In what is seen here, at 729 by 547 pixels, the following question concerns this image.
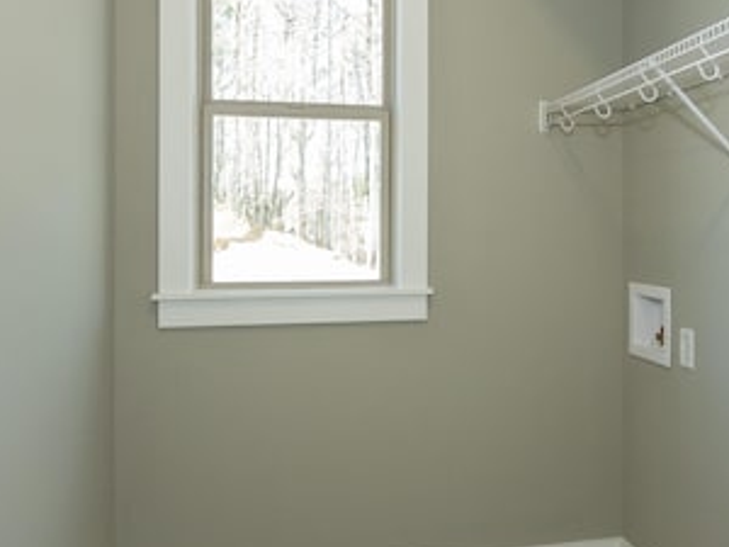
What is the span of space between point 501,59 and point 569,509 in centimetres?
167

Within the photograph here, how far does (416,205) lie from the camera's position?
2495mm

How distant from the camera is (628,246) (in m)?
2.54

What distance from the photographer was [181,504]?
2.50m

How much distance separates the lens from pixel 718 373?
197cm

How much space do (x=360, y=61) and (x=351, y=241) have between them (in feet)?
2.10

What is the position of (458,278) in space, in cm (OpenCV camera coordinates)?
(34, 2, 254)

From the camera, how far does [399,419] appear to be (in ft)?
8.37

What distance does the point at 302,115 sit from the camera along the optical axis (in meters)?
2.57

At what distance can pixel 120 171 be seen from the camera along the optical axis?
243cm

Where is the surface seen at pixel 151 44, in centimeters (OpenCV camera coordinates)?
(-65, -72, 242)

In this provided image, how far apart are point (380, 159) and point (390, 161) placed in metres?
0.04

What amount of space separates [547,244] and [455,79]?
2.22ft

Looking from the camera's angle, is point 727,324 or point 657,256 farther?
point 657,256

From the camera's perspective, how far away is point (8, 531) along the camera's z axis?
1571mm

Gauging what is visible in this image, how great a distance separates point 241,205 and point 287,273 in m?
0.28

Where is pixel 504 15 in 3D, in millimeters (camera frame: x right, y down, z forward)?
(508, -922, 2522)

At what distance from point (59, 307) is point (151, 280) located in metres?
0.58

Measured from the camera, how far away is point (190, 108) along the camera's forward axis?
7.96ft

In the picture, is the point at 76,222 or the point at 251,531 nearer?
the point at 76,222
